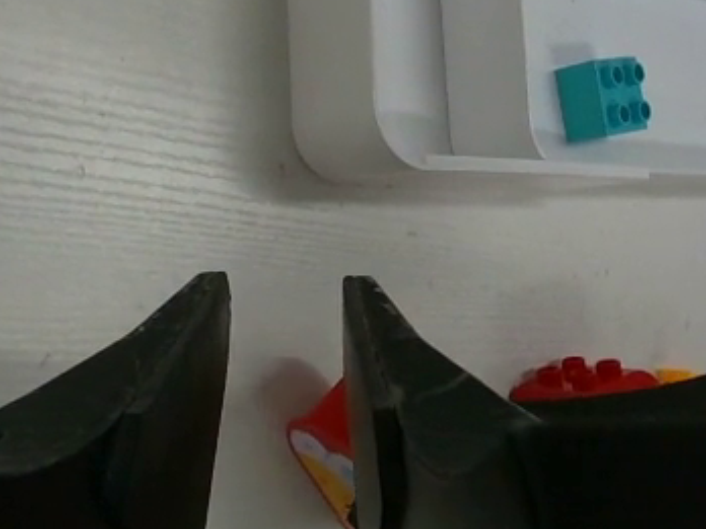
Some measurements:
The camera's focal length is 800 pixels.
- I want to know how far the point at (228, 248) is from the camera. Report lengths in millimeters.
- 238 millimeters
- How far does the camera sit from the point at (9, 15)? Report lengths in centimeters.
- 19.9 centimeters
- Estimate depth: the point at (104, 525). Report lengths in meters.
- 0.073 meters
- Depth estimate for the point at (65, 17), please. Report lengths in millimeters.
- 208 millimeters
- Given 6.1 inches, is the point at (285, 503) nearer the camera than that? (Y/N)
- N
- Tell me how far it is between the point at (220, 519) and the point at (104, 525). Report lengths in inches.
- 6.7 inches
